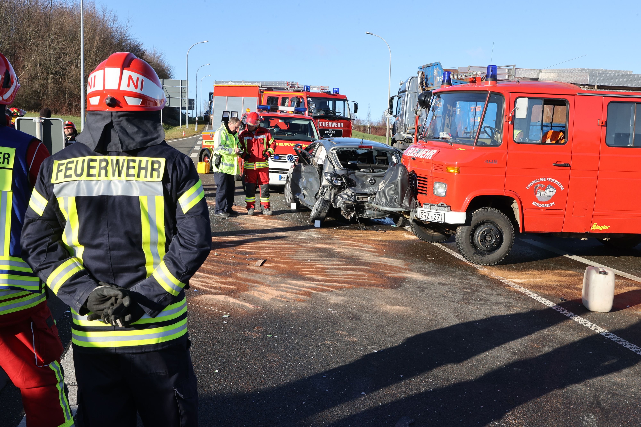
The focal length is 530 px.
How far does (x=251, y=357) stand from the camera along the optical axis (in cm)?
420

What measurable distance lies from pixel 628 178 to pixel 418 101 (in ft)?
10.7

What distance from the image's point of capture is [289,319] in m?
5.07

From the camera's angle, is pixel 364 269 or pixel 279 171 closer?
pixel 364 269

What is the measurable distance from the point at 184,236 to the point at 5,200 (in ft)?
3.30

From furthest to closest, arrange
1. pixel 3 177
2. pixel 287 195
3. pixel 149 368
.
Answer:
pixel 287 195 → pixel 3 177 → pixel 149 368

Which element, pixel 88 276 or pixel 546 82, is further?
pixel 546 82

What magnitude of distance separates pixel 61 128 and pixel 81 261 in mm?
4187

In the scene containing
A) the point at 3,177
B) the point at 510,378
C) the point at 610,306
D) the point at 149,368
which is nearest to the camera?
the point at 149,368

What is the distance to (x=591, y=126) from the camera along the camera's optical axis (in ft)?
24.0

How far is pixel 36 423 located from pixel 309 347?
7.88 feet

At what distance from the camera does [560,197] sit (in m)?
7.28

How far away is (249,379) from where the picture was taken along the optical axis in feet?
12.6

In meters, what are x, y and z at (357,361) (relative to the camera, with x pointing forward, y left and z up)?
(4.20, -0.29, -1.18)

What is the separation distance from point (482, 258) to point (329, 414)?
4.68m

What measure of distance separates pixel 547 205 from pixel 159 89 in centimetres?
632

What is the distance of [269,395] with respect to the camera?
3.61 m

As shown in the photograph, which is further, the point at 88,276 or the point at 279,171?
the point at 279,171

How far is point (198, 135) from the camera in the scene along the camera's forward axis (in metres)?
44.9

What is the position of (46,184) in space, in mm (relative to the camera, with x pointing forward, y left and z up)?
(2111, 1097, 118)

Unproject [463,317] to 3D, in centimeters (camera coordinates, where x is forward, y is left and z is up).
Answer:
(532, -144, -105)

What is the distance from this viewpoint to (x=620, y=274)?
739 cm

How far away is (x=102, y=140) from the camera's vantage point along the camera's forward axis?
2070 mm
